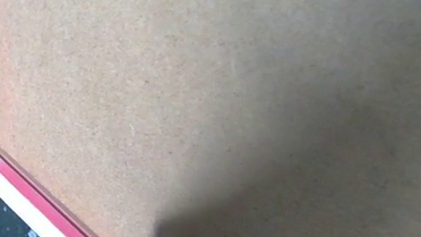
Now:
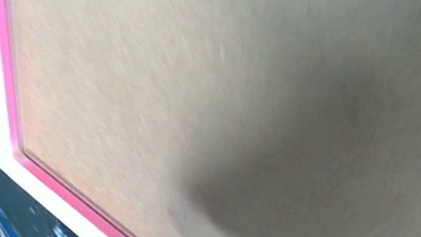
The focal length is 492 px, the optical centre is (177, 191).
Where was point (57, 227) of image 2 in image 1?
[31, 231]
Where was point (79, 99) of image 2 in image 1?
[61, 99]
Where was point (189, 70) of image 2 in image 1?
[190, 80]
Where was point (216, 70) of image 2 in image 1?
[223, 83]
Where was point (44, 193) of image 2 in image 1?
[17, 198]
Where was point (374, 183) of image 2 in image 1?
[405, 233]
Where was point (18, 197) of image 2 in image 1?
out of view
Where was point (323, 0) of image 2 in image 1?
[365, 11]
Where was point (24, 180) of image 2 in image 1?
out of view
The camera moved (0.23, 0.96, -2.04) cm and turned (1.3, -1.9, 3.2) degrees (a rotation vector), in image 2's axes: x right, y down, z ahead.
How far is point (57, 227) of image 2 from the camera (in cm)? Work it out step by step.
In image 1: (31, 231)
Lens distortion: small
With the camera's turn undone = (31, 231) rotated by (-1.3, 1.9, -3.2) degrees = (51, 249)
Shift in y = 249 - 227 = 22 px
Pixels from centre = 249 - 191 = 58 px
Depth = (focal length × move down - pixels from centre × move ahead) / shift = (492 × 0.96 - 58 × (-2.04)) / 22 = (472.32 - (-118.32)) / 22 = 590.64 / 22 = 26.8 cm
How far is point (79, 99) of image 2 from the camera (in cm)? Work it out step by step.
In image 1: (61, 99)
Lens distortion: small
With the camera's turn undone = (61, 99) rotated by (-1.3, 1.9, -3.2) degrees = (74, 117)
Shift in y = 117 - 99 = 18 px
Pixels from centre = 117 - 191 = -74 px
Depth = (focal length × move down - pixels from centre × move ahead) / shift = (492 × 0.96 - (-74) × (-2.04)) / 18 = (472.32 - 150.96) / 18 = 321.36 / 18 = 17.9 cm
